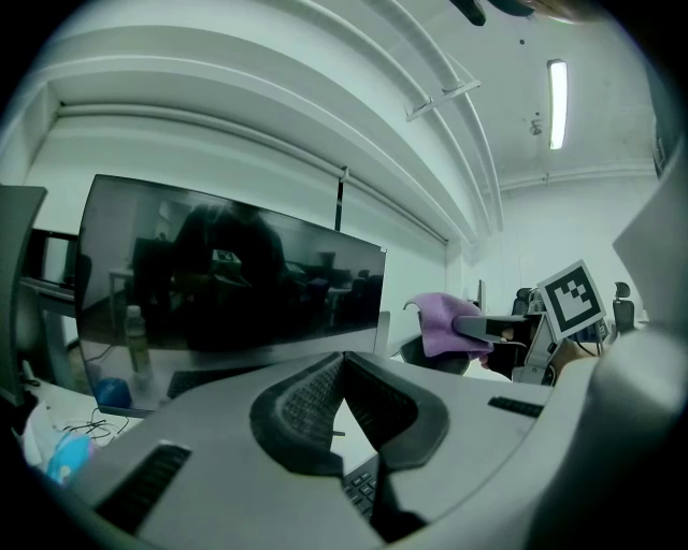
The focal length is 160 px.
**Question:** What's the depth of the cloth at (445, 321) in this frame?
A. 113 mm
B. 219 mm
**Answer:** B

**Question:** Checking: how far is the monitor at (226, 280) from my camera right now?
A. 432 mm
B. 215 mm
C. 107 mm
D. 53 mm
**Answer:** B

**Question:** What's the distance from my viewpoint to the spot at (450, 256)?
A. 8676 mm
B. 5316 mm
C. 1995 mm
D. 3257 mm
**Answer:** C

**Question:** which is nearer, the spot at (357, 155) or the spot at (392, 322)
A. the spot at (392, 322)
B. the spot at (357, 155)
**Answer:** B

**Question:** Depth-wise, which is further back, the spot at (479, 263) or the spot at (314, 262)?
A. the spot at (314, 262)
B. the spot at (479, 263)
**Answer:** B

